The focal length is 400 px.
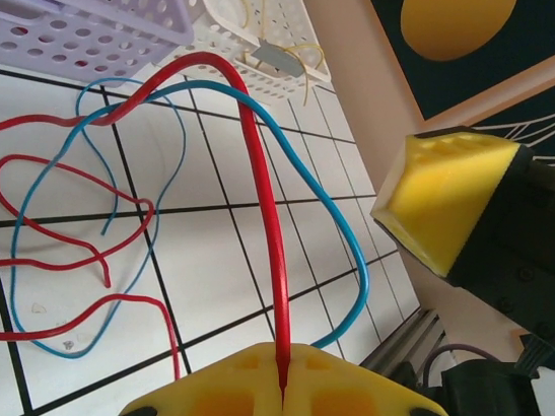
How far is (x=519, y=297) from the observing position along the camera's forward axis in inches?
6.26

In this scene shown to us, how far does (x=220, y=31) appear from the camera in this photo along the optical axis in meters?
0.336

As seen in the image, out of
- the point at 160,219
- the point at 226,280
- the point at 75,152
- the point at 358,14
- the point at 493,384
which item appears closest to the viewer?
the point at 75,152

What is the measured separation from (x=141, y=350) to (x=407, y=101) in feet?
2.099

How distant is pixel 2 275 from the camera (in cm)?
20.6

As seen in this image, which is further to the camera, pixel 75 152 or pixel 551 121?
pixel 551 121

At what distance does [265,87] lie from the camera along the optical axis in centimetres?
45.6

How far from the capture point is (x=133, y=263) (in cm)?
27.1

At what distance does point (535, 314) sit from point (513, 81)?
23.91 inches

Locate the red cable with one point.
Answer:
[267,226]

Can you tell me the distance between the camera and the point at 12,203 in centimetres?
22.3

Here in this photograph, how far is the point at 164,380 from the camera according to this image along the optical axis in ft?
0.837

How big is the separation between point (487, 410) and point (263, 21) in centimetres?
50.2

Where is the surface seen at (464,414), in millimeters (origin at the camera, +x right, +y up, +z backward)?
(172, -190, -363)

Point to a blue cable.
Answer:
[352, 240]

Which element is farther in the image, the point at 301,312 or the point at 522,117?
the point at 522,117

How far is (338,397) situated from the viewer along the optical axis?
7.1cm

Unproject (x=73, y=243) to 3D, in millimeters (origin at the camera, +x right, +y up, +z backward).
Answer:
(-125, -21, -242)

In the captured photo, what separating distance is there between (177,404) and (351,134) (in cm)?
68.9
